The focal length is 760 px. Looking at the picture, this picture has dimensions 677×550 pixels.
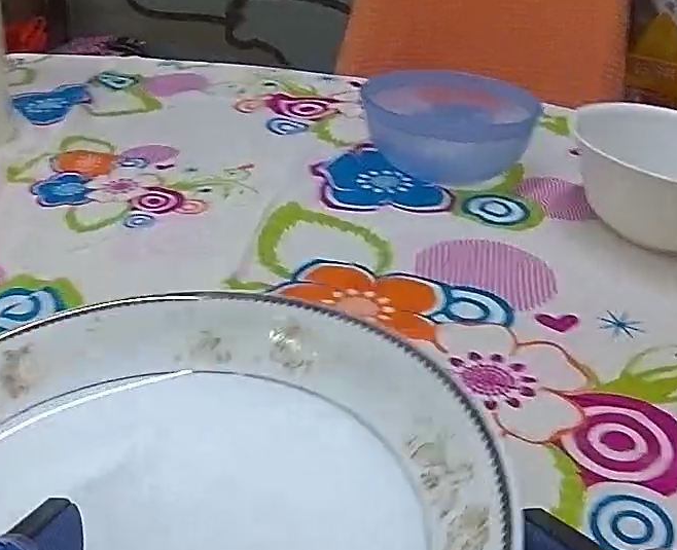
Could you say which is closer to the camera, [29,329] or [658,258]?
[29,329]

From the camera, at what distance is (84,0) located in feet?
5.486

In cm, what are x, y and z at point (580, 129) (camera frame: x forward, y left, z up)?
(38.2, -12.6, 7.7)

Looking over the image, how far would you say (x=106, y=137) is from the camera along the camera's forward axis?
18.36 inches

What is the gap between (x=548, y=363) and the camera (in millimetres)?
280

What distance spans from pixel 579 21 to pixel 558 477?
2.535 ft

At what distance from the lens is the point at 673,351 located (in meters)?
0.290

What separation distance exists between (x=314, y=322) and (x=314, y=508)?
0.047m

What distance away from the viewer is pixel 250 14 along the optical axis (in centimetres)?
158.4

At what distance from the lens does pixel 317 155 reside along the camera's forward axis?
0.440 meters

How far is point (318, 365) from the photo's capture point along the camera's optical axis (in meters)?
0.180

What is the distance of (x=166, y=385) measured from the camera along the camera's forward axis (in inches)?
7.43

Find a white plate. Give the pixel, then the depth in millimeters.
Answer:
(242, 475), 167 millimeters

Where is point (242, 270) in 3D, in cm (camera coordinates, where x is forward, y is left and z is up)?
(33.0, 4.1, 0.2)

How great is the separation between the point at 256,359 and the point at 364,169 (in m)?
0.259

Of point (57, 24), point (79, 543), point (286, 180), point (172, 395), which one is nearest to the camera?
point (79, 543)

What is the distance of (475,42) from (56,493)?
0.865m

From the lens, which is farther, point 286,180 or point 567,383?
point 286,180
